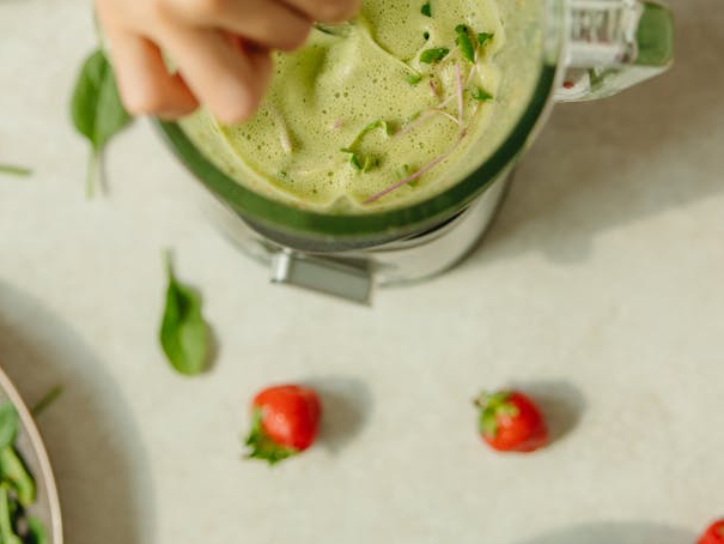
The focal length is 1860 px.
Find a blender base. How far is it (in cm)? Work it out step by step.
Position in the image: (369, 260)
Edge pixels: (235, 245), (482, 236)
Apparent size = sqrt((482 - 235)^2 + (245 - 236)^2) = 247 px
Actual size ≈ 10.6 cm
Depth = focal length * actual size / apparent size = 1860 * 10.6 / 247 = 79.8 cm
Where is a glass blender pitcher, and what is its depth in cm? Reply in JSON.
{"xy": [528, 52], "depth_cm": 68.2}
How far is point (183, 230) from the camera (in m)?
0.854
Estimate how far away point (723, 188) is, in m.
0.842
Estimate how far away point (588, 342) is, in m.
0.832
